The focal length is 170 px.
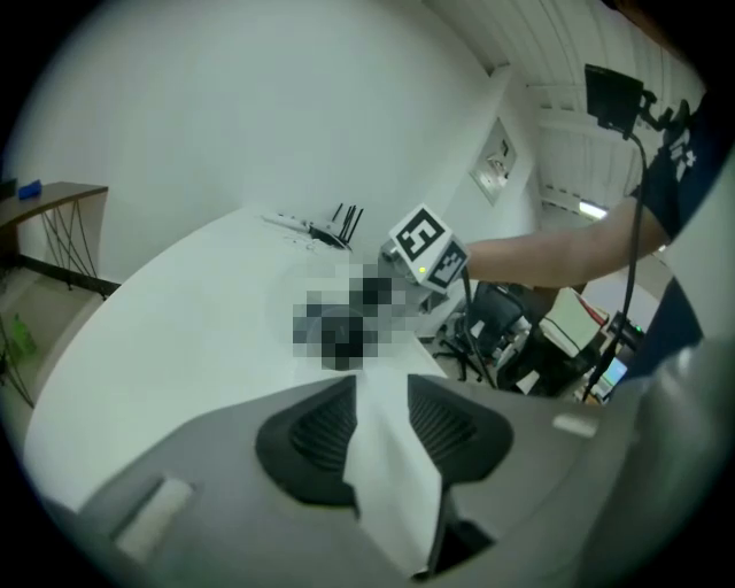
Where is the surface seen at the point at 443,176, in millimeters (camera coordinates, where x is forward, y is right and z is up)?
(1034, 482, 816)

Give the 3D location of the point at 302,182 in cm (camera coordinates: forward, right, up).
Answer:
(80.7, -39.4, 60.1)

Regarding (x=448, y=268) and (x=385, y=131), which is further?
(x=385, y=131)

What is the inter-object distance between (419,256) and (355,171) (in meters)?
0.99

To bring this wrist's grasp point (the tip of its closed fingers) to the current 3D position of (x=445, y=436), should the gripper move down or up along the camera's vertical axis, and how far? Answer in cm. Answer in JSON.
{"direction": "down", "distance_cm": 2.2}

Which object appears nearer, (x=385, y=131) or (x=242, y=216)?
(x=242, y=216)

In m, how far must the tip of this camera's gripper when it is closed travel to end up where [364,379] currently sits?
0.16

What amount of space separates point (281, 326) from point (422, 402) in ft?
0.80

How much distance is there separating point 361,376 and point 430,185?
130.8 cm

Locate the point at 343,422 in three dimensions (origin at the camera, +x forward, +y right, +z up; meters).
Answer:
(0.095, -0.020, -0.084)

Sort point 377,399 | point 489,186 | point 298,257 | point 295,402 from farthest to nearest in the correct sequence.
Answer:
point 489,186 > point 298,257 > point 377,399 > point 295,402

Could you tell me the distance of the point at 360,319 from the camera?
170 millimetres

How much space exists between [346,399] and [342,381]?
0.038 feet

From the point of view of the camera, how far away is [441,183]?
104.8cm

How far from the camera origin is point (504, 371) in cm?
104.2

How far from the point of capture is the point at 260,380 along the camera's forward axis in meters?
0.17

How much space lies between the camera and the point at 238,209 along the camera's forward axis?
2.301ft

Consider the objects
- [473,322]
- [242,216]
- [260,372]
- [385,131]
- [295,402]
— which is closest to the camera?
[295,402]

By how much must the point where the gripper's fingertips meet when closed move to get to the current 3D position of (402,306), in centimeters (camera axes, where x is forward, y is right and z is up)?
(10.2, 2.6, 3.6)

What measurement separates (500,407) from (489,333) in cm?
167.4

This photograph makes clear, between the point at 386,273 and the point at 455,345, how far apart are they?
179.7cm

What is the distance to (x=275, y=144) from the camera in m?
0.64

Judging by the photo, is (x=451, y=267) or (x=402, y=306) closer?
(x=451, y=267)

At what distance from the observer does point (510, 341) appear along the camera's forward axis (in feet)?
4.44

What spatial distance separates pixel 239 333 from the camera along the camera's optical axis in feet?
0.67

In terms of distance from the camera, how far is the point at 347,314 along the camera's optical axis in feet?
0.55

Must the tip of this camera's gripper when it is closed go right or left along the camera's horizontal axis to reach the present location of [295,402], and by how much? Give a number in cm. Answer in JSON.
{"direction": "left", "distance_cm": 4.5}
